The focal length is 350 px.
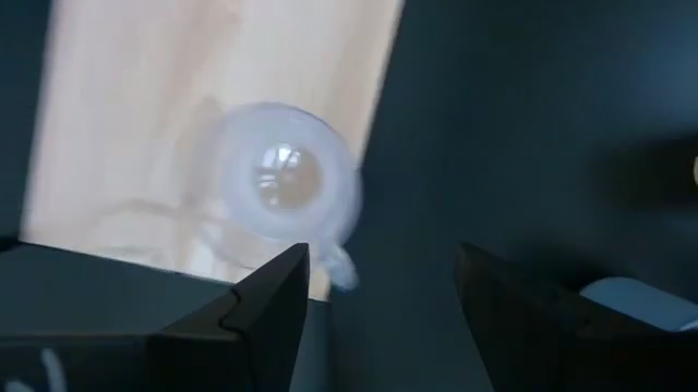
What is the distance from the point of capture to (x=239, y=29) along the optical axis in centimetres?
22.0

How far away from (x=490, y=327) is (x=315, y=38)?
0.663 ft

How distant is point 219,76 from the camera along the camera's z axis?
0.222 meters

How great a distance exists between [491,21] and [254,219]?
23.4 centimetres

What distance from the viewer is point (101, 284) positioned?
0.247 meters

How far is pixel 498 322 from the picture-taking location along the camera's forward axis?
7.9 cm

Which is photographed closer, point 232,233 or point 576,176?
point 232,233

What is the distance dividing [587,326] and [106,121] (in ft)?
0.849

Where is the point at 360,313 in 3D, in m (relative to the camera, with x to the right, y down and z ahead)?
(0.007, 0.091, 0.283)

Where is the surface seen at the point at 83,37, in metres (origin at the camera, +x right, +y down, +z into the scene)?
(-0.162, -0.098, 0.211)

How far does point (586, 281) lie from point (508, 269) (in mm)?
276

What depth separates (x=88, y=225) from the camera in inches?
8.86

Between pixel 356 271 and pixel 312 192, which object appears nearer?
pixel 312 192

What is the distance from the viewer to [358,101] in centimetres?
23.2

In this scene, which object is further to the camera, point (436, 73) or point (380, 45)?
point (436, 73)

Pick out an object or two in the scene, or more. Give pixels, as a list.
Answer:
- clear glass cup (286, 186)

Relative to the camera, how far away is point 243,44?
221 mm

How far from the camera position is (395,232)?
28.0cm
